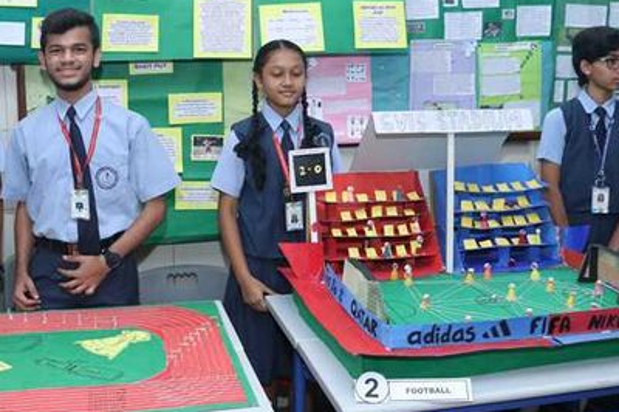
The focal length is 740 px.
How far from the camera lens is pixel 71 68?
218 cm

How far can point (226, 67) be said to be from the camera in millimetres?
2951

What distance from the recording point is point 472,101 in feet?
10.9

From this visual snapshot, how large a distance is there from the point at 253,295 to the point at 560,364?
3.10 feet

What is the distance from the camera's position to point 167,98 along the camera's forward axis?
2910 millimetres

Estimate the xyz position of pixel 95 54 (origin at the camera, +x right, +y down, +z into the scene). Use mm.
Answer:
(-672, -473, 2253)

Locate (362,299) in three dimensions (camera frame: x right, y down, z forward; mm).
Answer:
(125, 222, 1797)

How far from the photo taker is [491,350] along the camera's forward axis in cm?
169

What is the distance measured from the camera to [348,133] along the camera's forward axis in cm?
318

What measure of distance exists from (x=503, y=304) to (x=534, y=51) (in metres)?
1.77

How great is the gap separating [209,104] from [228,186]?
2.05ft

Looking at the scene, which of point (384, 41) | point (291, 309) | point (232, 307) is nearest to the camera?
point (291, 309)

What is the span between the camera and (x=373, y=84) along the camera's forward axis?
10.4 feet

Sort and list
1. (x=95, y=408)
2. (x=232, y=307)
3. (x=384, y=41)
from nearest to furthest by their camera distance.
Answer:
(x=95, y=408) < (x=232, y=307) < (x=384, y=41)

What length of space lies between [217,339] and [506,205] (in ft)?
3.31

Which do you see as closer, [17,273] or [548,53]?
[17,273]

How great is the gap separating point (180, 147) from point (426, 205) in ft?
3.71

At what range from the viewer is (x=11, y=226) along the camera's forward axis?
2.89 meters

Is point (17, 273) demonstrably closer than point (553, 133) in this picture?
Yes

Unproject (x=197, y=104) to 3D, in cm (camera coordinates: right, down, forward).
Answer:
(-45, -41, 295)

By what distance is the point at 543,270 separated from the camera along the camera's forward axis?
2314mm

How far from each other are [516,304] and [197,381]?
2.80 ft
